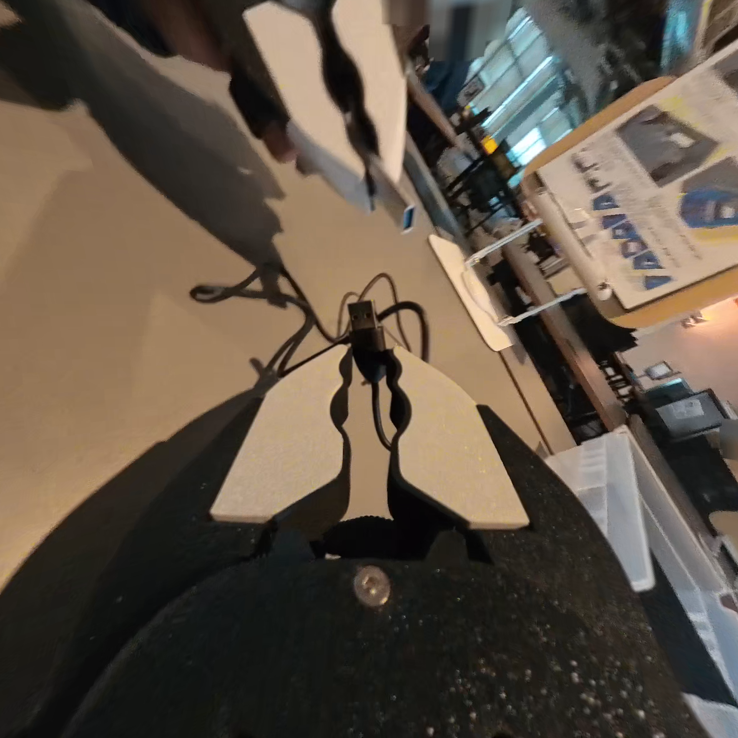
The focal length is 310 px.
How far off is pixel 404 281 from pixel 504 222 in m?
4.451

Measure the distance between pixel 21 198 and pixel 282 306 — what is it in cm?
12.6

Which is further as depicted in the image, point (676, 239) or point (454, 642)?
point (676, 239)

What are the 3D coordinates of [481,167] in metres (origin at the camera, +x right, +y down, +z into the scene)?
(1.446, -2.588, 3.983)

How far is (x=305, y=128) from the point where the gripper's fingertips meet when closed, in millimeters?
111

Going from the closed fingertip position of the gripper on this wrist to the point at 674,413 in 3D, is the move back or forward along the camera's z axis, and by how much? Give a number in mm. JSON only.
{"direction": "forward", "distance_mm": 1820}

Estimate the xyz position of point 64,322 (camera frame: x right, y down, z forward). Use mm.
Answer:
(-125, -19, 127)

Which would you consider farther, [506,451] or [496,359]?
[496,359]

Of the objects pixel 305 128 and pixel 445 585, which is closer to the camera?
pixel 445 585

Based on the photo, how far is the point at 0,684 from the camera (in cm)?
8.2

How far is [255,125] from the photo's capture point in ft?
0.547

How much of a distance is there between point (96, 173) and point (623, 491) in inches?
17.02

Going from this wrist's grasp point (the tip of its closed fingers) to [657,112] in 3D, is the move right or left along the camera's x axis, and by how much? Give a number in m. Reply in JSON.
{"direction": "right", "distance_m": 0.427}

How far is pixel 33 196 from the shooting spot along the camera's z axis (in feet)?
0.457

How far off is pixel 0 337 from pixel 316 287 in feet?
0.578

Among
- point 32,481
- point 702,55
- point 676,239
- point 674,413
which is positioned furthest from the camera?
point 702,55

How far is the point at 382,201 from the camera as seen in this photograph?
0.160 m

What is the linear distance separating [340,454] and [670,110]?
706 mm

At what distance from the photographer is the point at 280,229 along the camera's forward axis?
0.255 m

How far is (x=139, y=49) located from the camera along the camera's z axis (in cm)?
22.7

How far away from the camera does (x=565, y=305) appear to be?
2564 mm

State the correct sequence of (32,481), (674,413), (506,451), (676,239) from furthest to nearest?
(674,413)
(676,239)
(32,481)
(506,451)

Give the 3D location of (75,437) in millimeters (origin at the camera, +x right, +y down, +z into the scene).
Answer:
(-108, 25, 114)

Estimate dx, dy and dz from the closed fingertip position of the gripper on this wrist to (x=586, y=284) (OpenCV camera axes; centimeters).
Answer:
(33.2, -12.1, 32.8)

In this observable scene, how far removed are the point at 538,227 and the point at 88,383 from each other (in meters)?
6.048

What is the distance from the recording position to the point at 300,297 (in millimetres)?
233

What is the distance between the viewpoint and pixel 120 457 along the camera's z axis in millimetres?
120
